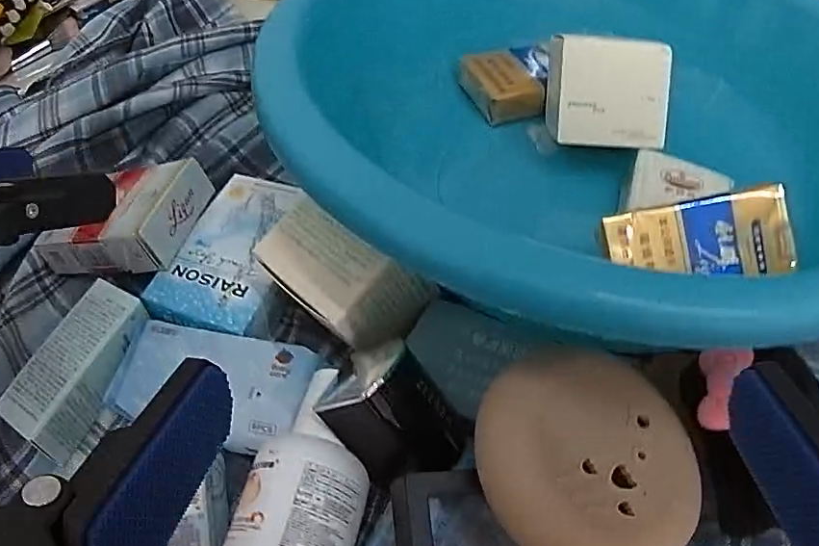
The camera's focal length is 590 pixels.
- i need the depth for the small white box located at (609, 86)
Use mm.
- 300mm
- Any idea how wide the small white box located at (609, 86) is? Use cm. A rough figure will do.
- 7cm
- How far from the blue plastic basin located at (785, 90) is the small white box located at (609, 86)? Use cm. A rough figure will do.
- 13cm
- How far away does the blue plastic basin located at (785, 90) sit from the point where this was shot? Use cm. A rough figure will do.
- 34cm
